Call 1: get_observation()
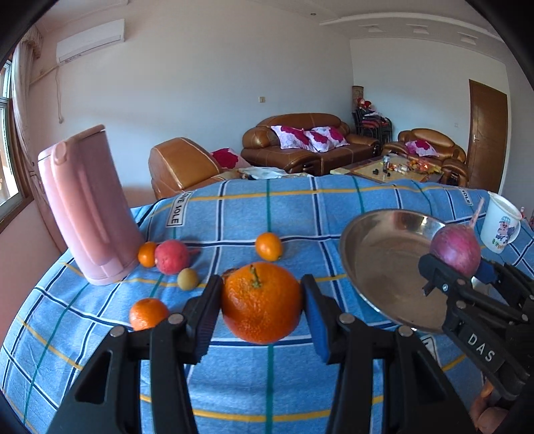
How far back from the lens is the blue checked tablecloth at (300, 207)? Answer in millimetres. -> Roughly 321 millimeters
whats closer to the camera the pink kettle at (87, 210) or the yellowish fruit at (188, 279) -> The pink kettle
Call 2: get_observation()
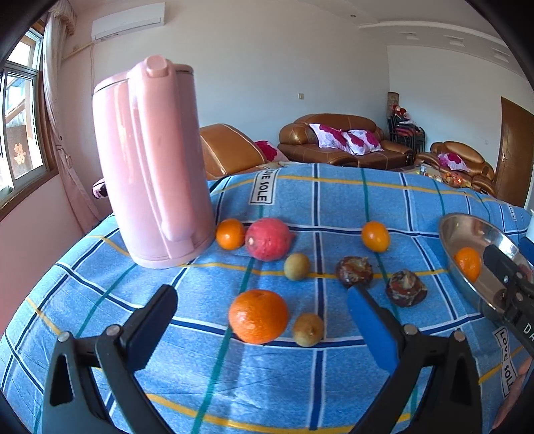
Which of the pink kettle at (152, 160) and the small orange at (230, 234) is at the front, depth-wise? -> The pink kettle
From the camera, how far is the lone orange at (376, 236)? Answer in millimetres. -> Roughly 220 millimeters
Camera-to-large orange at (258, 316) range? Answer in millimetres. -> Roughly 138 millimeters
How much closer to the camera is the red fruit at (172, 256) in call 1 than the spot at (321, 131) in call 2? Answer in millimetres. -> 1893 millimeters
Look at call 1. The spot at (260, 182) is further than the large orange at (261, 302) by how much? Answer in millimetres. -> Roughly 251 millimeters
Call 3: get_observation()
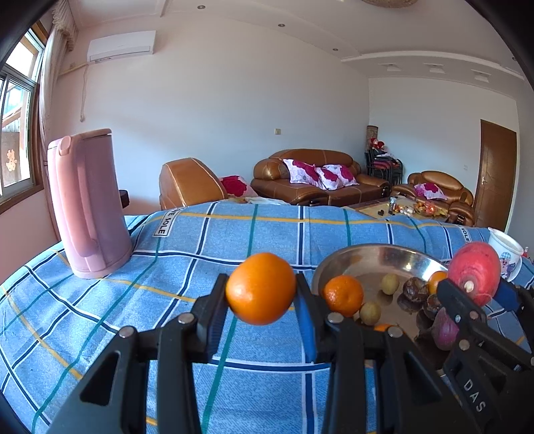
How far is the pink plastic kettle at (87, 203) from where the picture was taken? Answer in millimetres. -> Roughly 209 millimeters
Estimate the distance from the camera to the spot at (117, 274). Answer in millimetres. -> Roughly 262 millimeters
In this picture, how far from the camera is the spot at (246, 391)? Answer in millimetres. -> Roughly 128 millimeters
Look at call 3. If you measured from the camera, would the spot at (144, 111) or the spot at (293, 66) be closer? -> The spot at (144, 111)
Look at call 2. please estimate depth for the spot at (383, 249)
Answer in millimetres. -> Roughly 218 millimeters
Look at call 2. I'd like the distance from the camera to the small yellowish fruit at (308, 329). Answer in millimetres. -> Roughly 136 millimeters
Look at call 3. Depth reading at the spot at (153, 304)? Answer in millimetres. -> Roughly 215 millimeters
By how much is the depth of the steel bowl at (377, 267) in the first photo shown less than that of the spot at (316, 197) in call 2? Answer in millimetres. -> 45 millimeters
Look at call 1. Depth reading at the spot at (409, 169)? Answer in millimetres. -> Roughly 1502 millimeters
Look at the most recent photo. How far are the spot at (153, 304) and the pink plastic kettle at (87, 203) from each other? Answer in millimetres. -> Roughly 171 millimeters
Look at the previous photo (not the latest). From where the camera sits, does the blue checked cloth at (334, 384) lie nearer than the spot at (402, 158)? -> Yep
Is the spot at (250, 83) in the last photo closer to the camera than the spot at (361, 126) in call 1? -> Yep
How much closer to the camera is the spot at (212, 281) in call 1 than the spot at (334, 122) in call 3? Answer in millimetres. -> 3044 millimeters
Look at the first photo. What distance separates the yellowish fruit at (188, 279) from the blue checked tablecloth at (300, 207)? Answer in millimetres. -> Roughly 200 millimeters
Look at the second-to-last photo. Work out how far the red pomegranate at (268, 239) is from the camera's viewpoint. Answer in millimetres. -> Roughly 211 millimeters
